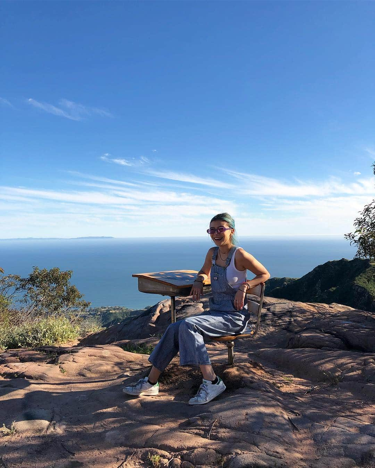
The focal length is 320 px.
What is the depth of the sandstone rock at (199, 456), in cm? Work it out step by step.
Edge pixels: (182, 457), (220, 456)
Actual size ≈ 30.1 cm
Size in pixels = sqrt((220 - 182)^2 + (457 - 456)^2) = 38 px
Depth = focal length * actual size / size in pixels = 320 * 30.1 / 38 = 253.5 cm
